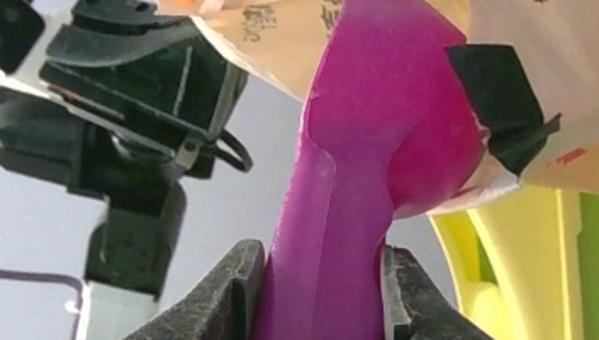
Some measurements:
Q: How far does the spot at (90, 141) lie from the point of view of this shot? Report lengths in centimetres.
A: It's roughly 48.9 centimeters from the lens.
Q: Who is nearer to the camera, the spot at (421, 85) or the spot at (48, 332)?
A: The spot at (421, 85) is closer.
Q: Distance of the spot at (17, 221) from the lens? Report lengths in centimetres.
A: The depth is 100.6 centimeters.
Q: Report the depth value at the spot at (268, 136). Report lengths in centimetres.
A: About 94.3 centimeters.
Q: What's the straight distance from the spot at (255, 330) over to the spot at (421, 85)? Report lengths in centimetres.
A: That's roughly 8.1 centimeters.
